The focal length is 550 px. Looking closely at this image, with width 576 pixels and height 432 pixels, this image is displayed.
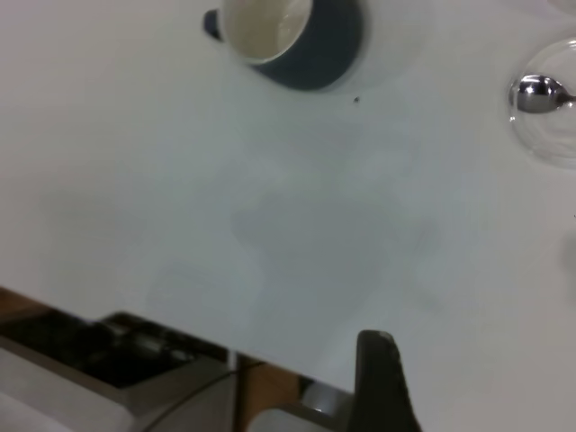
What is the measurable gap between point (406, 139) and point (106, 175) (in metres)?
0.34

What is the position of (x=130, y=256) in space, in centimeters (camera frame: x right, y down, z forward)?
(-16.3, 3.7, 58.9)

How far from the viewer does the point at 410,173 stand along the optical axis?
1.386 ft

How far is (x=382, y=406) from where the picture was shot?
9.3 cm

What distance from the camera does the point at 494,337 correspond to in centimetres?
39.4

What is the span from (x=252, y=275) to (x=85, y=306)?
0.24 m

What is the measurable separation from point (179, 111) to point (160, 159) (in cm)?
5.4

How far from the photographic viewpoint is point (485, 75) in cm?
39.3

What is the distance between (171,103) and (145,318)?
22.6cm

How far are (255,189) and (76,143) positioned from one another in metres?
0.25

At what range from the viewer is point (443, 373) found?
1.361 feet

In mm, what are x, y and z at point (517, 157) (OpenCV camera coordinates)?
(162, -44, 383)

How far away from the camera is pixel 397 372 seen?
10.5 cm

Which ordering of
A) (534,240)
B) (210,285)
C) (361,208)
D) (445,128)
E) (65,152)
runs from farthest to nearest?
1. (65,152)
2. (210,285)
3. (361,208)
4. (445,128)
5. (534,240)

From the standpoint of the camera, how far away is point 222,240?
1.713ft

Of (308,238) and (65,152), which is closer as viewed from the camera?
(308,238)

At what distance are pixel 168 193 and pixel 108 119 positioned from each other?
0.388ft

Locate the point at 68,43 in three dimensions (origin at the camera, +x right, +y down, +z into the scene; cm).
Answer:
(-24.4, -20.2, 62.8)

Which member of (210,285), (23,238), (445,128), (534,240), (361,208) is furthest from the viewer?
(23,238)

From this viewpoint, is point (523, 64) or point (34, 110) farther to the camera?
point (34, 110)

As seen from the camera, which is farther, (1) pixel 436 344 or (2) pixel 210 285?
(2) pixel 210 285

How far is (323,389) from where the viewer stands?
1.774 feet

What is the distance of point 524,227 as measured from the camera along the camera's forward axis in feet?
1.25
